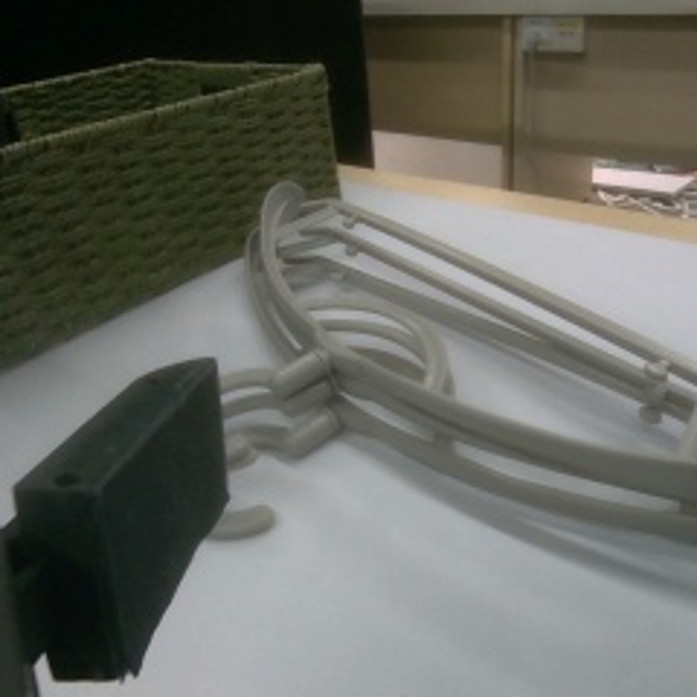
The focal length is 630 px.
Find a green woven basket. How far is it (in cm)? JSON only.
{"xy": [71, 222], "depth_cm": 38.7}
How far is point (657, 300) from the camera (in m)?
0.388
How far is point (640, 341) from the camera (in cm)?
31.0
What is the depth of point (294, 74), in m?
0.493
